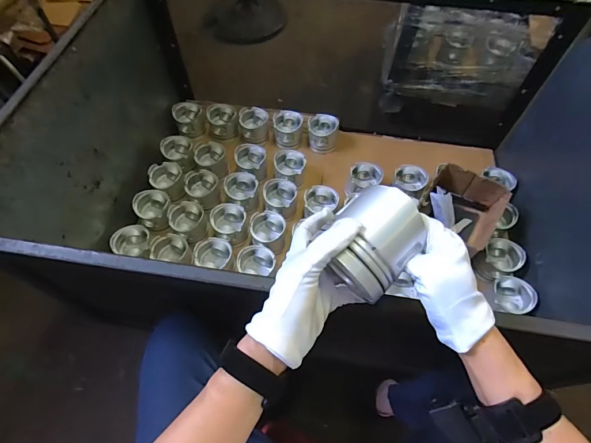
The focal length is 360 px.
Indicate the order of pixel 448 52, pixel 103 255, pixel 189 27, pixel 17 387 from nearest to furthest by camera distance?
pixel 103 255, pixel 17 387, pixel 448 52, pixel 189 27

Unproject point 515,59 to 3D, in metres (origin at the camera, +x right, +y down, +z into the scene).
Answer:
(0.753, -0.554, 1.222)

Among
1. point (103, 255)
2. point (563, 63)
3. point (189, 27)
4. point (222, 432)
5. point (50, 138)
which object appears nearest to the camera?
point (222, 432)

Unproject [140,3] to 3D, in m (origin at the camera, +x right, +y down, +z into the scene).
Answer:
(-0.389, -0.548, 0.899)

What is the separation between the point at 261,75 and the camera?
1722 mm

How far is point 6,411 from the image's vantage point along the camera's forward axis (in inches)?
37.68

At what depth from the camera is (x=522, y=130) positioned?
101.5 centimetres

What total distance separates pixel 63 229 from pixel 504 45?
142.2 centimetres

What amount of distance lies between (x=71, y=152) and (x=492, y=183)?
96.4cm

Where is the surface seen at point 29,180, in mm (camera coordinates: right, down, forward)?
(-479, -73, 643)

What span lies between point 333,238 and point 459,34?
1.237 meters

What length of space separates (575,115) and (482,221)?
0.303 m

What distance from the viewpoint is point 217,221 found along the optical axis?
963 mm

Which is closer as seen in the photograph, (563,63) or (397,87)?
(563,63)

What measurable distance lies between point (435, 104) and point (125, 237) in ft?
3.730

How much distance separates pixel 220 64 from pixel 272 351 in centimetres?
172.1

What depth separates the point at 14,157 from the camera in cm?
60.7

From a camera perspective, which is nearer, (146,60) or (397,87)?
(146,60)

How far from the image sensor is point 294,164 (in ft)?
3.524

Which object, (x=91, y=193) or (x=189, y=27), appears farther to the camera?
(x=189, y=27)

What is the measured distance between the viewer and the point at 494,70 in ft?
3.940

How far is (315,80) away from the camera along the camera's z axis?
1.675m

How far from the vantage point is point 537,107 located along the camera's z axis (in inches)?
37.95
